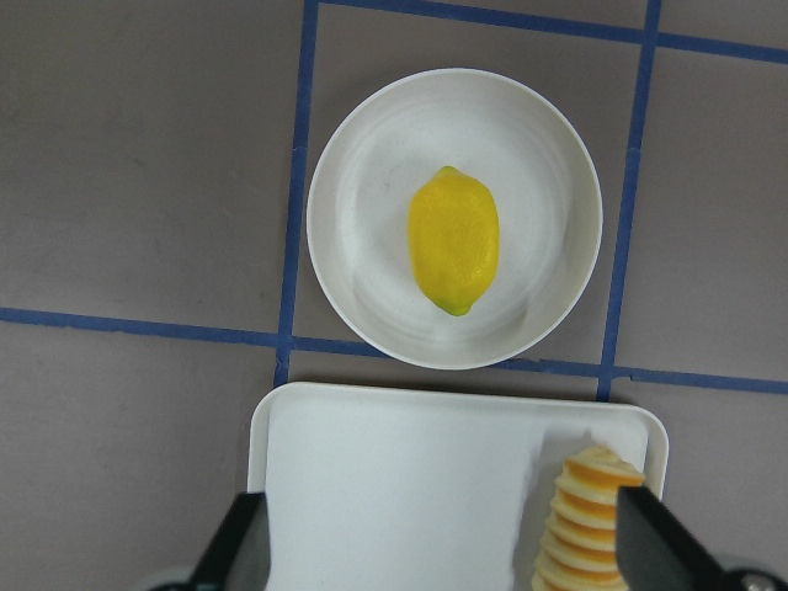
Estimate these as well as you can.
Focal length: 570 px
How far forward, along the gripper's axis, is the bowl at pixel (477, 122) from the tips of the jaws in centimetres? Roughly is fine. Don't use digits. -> Twenty-five centimetres.
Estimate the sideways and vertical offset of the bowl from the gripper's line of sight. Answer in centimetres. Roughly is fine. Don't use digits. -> Four centimetres to the right and fifteen centimetres up.
